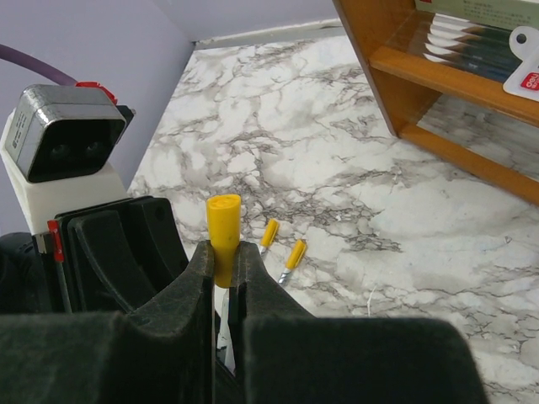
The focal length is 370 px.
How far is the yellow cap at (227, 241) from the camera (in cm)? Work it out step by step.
True size ~ 1.0 cm
Opposite edges: (210, 241), (239, 241)
Size in the image = 239 - 210 = 29 px
Distance = focal length * true size / size in the image = 370 * 1.0 / 29 = 12.8 cm
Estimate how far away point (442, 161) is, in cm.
43.6
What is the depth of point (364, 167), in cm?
48.8
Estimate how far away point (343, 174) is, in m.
0.50
